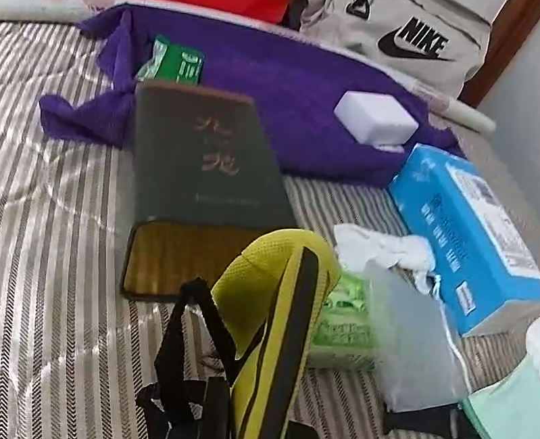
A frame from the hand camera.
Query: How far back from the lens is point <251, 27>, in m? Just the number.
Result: 0.435
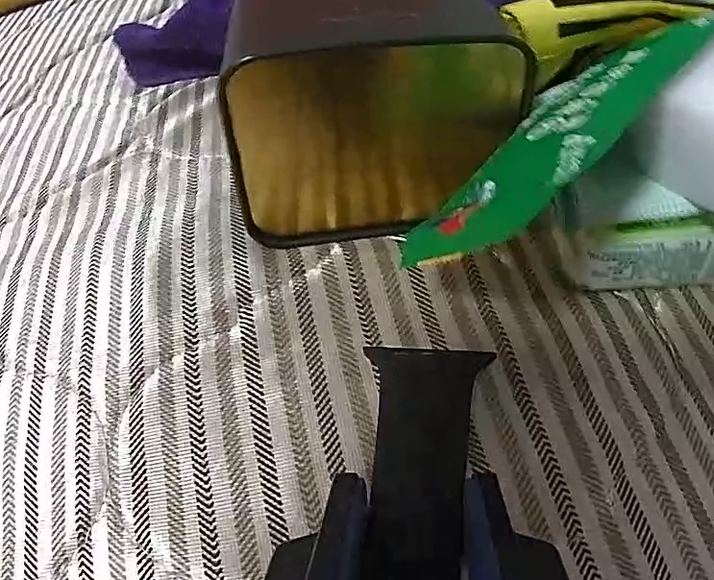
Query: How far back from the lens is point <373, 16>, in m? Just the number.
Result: 0.142
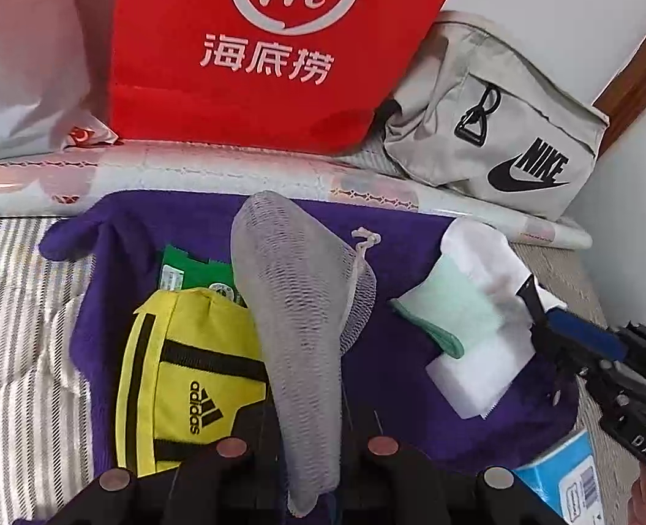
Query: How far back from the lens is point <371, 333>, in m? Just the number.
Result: 0.255
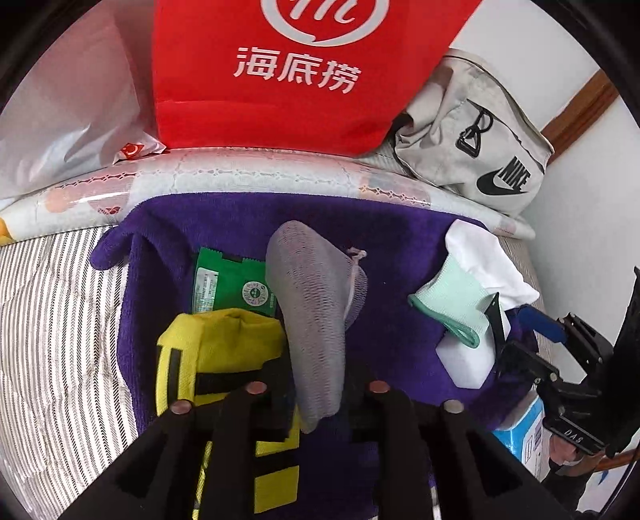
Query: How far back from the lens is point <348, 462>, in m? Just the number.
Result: 0.123
